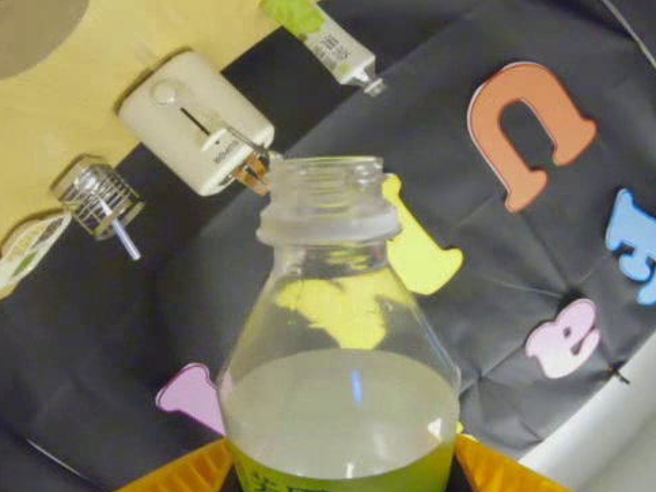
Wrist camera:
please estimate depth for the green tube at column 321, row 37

20.1 in

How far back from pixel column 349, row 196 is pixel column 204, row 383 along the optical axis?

30.4 in

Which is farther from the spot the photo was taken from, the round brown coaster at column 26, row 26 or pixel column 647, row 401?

pixel column 647, row 401

